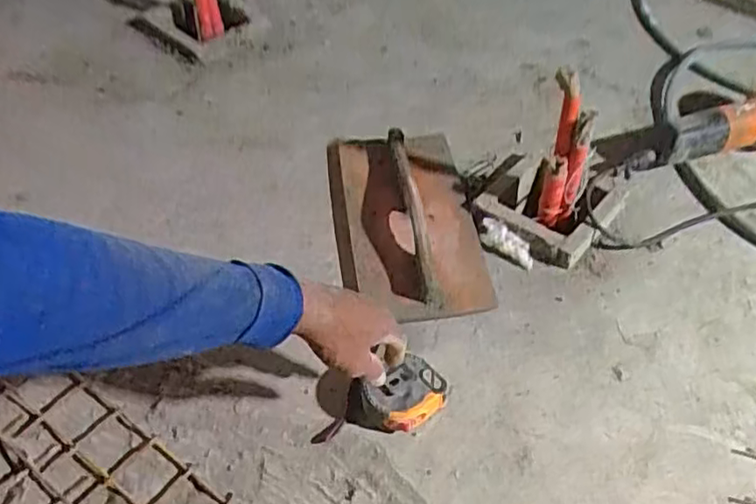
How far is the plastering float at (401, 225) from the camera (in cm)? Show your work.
Edge pixels: (397, 128), (430, 319)
Actual size ≈ 25.1 cm
Apparent size = √((430 − 397)² + (319 − 128)²) = 194 px
Focal length ≈ 660 px
Depth = focal length × actual size / apparent size = 660 × 25.1 / 194 = 85.4 cm
